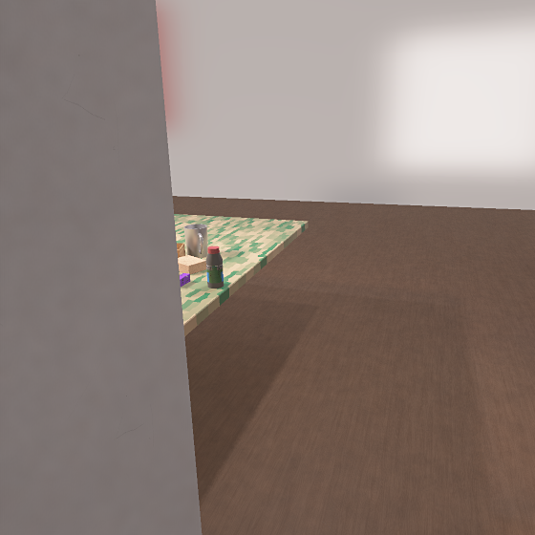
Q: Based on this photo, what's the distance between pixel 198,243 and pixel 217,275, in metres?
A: 0.283 meters
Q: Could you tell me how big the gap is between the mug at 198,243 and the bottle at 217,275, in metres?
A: 0.206 meters
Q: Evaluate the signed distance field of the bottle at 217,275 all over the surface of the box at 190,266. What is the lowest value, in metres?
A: 0.103 meters
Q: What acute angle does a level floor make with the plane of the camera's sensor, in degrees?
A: 72 deg
